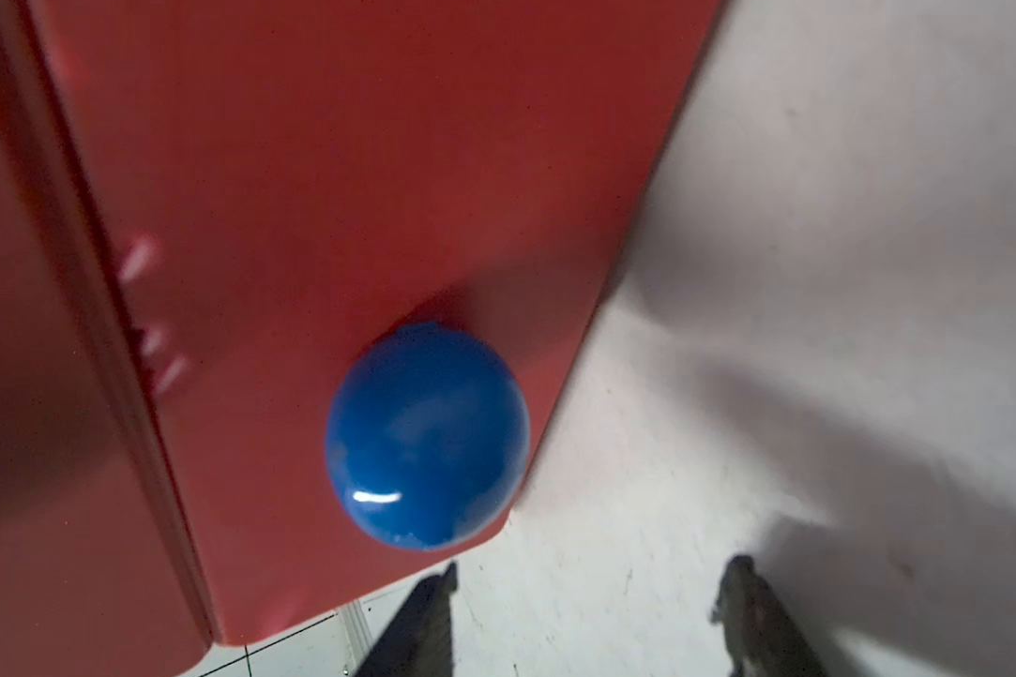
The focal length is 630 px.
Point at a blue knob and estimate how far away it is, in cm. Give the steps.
Position in the image: (431, 413)
Endpoints: (330, 410), (524, 466)
Size in pixels = √((524 − 330)² + (466 − 410)²) = 202 px
Physical size ≈ 3.0 cm
Depth = focal length × physical size ÷ size in pixels = 630 × 3.0 ÷ 202 = 9.4 cm
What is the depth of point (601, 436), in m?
0.14
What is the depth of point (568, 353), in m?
0.13
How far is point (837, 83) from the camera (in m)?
0.07
